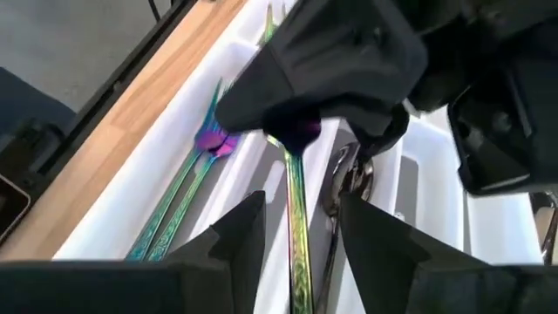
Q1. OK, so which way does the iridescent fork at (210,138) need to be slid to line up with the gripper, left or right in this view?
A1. right

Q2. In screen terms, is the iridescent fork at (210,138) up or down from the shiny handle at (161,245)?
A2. up

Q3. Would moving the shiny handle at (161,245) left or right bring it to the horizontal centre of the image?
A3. right

